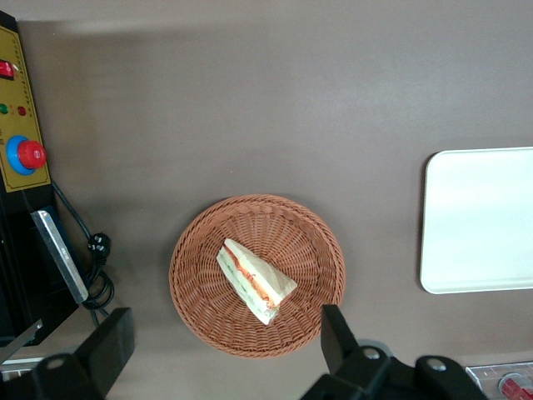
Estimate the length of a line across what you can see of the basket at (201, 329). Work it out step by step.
True size ≈ 28.7 cm
Edge pixels: (208, 343), (304, 207)
Apparent size = √((304 - 208)² + (343 - 207)²) = 166 px
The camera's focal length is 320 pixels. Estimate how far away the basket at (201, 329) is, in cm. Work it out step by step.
Depth = focal length × true size / apparent size = 320 × 28.7 / 166 = 55.3 cm
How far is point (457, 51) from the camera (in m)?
0.522
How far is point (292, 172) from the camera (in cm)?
55.5
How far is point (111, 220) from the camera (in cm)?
56.2
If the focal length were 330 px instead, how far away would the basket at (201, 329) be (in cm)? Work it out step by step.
Depth = focal length × true size / apparent size = 330 × 28.7 / 166 = 57.1 cm
